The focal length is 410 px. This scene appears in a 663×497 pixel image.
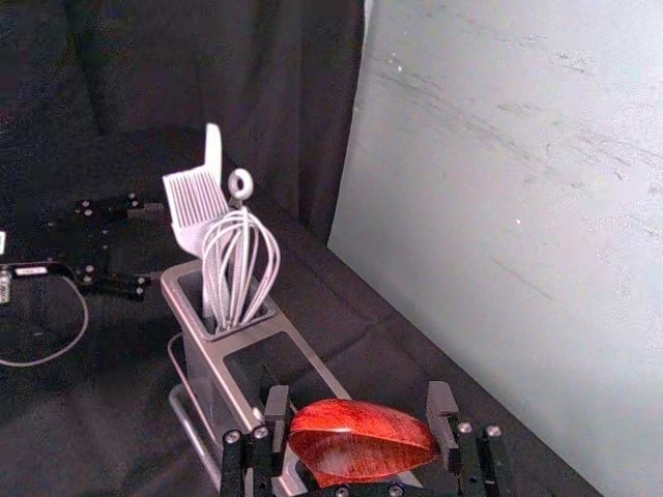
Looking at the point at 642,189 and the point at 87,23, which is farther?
the point at 87,23

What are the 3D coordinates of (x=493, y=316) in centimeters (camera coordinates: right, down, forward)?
(31.0, 12.8, 77.5)

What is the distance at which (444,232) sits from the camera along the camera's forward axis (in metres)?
0.798

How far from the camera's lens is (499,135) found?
65.2 centimetres

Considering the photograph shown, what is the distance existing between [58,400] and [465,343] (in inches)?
28.46

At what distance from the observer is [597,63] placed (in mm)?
524

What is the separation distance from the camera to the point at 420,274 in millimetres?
889

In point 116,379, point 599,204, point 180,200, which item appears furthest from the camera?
point 599,204

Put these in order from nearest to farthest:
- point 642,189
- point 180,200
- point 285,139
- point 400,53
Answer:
point 180,200
point 642,189
point 400,53
point 285,139

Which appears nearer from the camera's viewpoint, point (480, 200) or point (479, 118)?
point (479, 118)

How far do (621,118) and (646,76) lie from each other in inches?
2.07

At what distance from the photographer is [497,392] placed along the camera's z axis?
0.830 metres

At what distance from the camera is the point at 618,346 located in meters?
0.616

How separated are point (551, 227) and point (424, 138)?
0.905 ft

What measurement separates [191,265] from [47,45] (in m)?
0.553

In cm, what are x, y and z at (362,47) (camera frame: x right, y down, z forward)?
(6.0, -39.0, 78.0)

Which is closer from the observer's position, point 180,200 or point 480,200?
point 180,200

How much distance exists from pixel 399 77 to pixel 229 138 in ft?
1.213

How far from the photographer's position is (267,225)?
0.629m

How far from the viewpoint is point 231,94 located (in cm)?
80.8

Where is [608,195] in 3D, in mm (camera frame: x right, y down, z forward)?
(386, -76, 562)

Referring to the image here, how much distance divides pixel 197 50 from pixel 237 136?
0.611 ft

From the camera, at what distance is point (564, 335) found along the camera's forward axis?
2.230 ft
